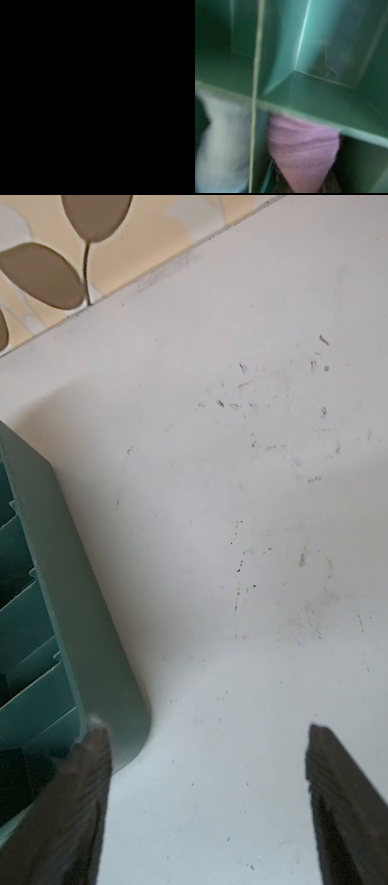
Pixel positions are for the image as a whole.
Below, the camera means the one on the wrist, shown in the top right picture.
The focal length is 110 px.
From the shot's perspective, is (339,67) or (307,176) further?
(339,67)

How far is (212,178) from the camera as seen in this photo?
3.44 inches

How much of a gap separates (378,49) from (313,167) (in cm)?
8.9

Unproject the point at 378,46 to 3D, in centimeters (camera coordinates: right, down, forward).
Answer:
(6.7, -3.6, 7.3)

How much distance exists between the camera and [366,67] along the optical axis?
0.08 m

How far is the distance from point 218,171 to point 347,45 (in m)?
0.13

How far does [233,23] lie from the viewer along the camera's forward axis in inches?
3.92

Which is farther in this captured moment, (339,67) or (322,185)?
(339,67)

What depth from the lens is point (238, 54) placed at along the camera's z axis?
105 mm

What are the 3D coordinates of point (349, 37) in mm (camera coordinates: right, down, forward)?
(47, -44, 80)

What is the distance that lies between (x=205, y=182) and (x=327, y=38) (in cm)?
13.9

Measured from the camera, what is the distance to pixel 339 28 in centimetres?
7.9

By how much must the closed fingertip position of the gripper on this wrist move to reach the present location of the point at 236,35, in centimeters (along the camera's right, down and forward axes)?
(-6.0, -10.0, 0.9)

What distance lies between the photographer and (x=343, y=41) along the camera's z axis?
8.2cm

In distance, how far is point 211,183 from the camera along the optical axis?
89mm

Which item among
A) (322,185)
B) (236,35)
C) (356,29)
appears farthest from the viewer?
(236,35)

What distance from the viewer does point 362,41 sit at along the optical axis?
78 mm

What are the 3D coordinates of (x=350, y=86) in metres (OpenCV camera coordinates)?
(0.054, -0.009, 0.091)

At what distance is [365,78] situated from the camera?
82mm

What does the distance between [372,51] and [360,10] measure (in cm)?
3.0

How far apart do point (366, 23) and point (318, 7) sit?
0.04 m

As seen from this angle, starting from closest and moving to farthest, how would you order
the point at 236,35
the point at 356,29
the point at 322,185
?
1. the point at 322,185
2. the point at 356,29
3. the point at 236,35

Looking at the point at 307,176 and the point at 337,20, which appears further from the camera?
the point at 337,20

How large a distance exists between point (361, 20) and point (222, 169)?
143 mm

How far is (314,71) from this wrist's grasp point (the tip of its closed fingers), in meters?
0.07

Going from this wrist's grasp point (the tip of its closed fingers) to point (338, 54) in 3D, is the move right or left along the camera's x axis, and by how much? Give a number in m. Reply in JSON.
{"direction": "right", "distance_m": 0.026}
